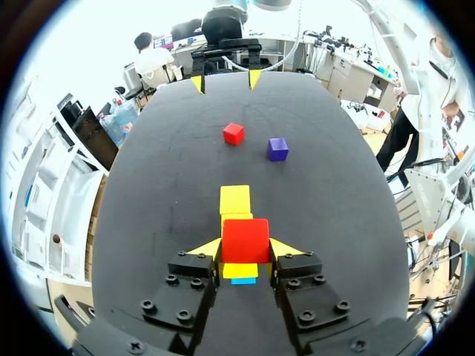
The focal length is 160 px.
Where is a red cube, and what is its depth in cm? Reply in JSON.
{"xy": [233, 133], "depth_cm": 29.3}
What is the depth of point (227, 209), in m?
0.151
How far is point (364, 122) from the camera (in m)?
1.421
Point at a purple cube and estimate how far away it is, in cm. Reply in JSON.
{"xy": [277, 150], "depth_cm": 26.7}
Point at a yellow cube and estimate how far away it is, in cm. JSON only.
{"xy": [234, 196], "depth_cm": 15.8}
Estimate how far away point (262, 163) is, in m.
0.291
